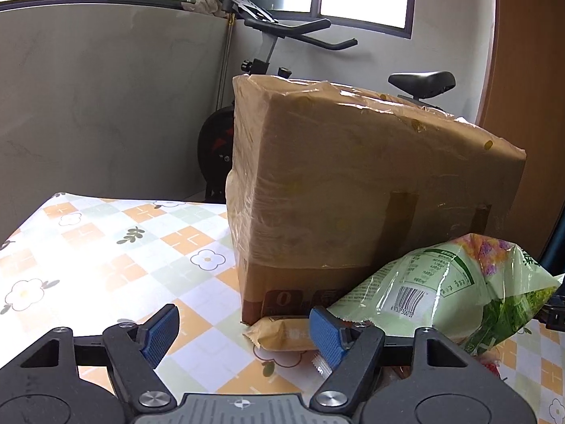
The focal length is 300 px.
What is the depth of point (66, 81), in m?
0.681
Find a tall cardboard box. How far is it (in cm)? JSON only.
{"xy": [361, 193], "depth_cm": 19.1}
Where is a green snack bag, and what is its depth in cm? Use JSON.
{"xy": [446, 289], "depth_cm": 13.1}
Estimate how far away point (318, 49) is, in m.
0.952
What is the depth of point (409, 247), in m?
0.219
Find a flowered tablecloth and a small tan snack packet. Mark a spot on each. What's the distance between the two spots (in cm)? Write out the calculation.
Flowered tablecloth: at (108, 257), depth ≈ 32.6 cm
Small tan snack packet: at (281, 334), depth ≈ 21.6 cm
Gap across the image ≈ 19.7 cm
Depth gap = 32.6 - 21.6 = 11.0 cm
Straight-line distance = sqrt(gap across the image^2 + depth gap^2) = sqrt(19.7^2 + 11.0^2) = 22.6 cm
